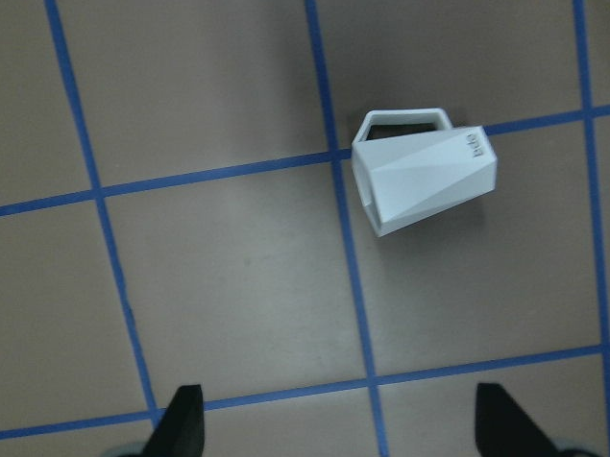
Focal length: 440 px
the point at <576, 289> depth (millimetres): 445
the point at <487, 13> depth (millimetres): 404
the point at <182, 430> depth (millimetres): 121
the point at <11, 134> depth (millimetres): 434
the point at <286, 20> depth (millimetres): 409
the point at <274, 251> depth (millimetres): 446
